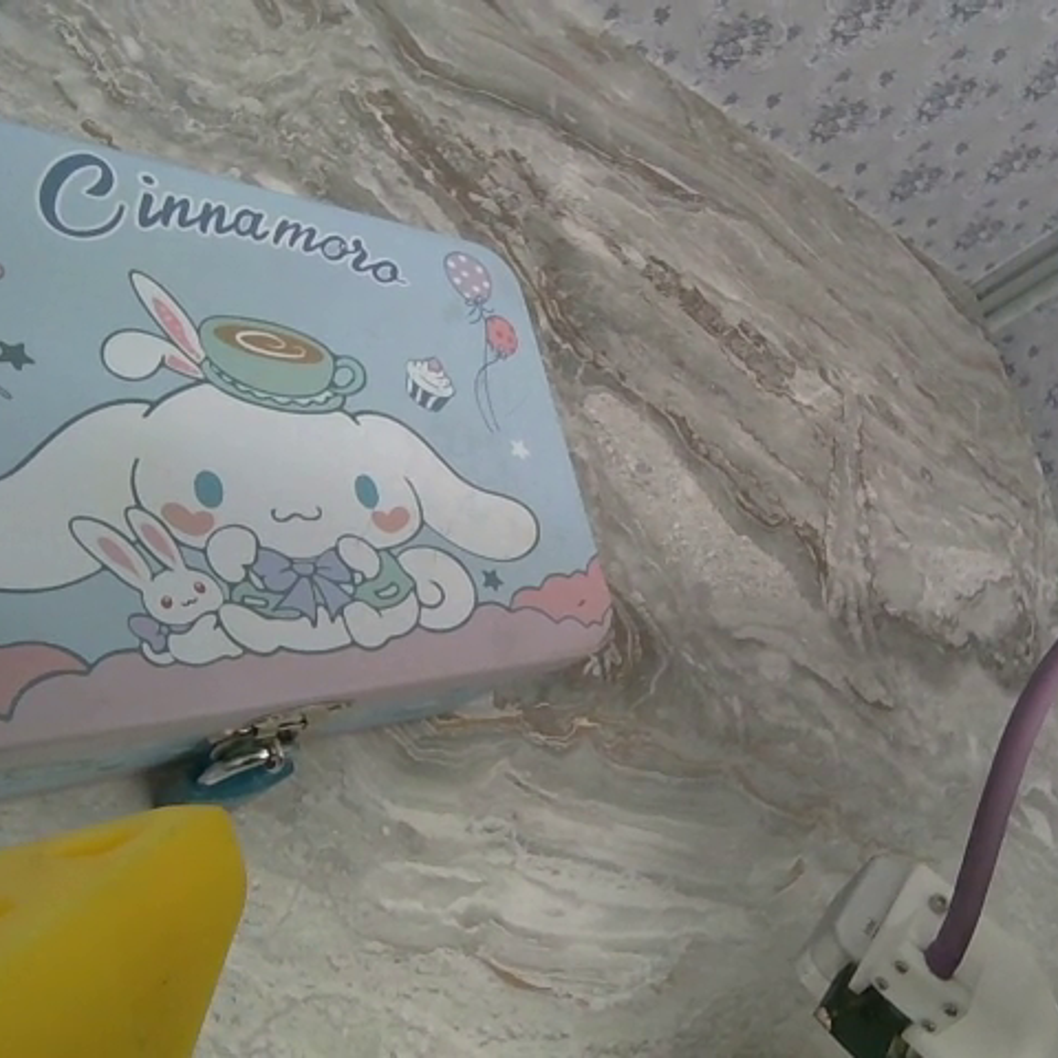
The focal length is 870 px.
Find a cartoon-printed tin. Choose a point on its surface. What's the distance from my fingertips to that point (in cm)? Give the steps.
Where the fingertips would meet: pixel (668, 855), depth ≈ 9.3 cm
Cartoon-printed tin: pixel (261, 497), depth ≈ 18.2 cm
Forward = object depth - fingertip depth = 18.2 - 9.3 = 8.9 cm
Right of the fingertips ≈ -8.5 cm
Down from the fingertips ≈ -4.2 cm
Straight-line distance = sqrt(forward^2 + right^2 + down^2) = sqrt(8.9^2 + (-8.5)^2 + (-4.2)^2) = 13.0 cm
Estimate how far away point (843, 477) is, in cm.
51.9
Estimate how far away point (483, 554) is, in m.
0.216
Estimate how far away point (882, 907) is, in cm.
23.7
